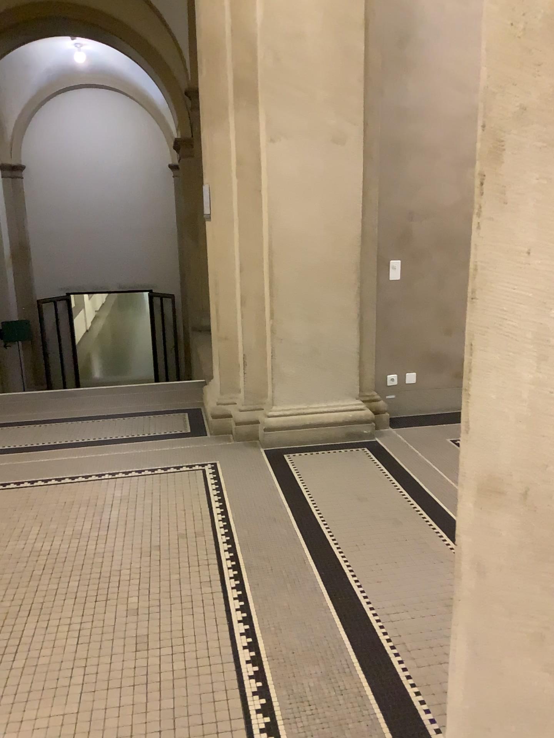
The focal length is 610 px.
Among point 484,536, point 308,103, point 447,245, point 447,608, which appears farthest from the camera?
point 447,245

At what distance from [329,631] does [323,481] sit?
1404 mm

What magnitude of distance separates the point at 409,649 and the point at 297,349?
2.33 metres

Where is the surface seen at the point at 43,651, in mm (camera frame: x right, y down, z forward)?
(-872, 1091, 2303)

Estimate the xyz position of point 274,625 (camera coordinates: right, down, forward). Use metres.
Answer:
(-0.01, 1.04, 2.42)

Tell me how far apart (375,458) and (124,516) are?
1.67 metres

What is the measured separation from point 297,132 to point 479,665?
347cm

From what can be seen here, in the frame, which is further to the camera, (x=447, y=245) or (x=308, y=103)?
(x=447, y=245)

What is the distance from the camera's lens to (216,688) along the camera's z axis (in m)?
2.10

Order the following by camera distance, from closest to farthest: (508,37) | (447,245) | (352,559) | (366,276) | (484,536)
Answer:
1. (508,37)
2. (484,536)
3. (352,559)
4. (366,276)
5. (447,245)

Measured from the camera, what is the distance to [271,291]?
416 cm

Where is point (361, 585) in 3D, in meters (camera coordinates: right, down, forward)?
(0.37, 0.97, 2.66)

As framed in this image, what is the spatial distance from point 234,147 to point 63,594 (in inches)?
115

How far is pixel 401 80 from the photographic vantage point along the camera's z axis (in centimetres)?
432

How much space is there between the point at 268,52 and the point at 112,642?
339cm

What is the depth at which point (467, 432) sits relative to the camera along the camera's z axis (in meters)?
1.09

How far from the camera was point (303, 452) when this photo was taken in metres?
4.20

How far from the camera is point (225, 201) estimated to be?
4328 millimetres

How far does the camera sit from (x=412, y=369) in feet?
15.9

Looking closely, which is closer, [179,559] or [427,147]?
[179,559]

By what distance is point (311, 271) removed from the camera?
164 inches

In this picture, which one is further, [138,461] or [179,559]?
[138,461]

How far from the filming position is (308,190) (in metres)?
4.03
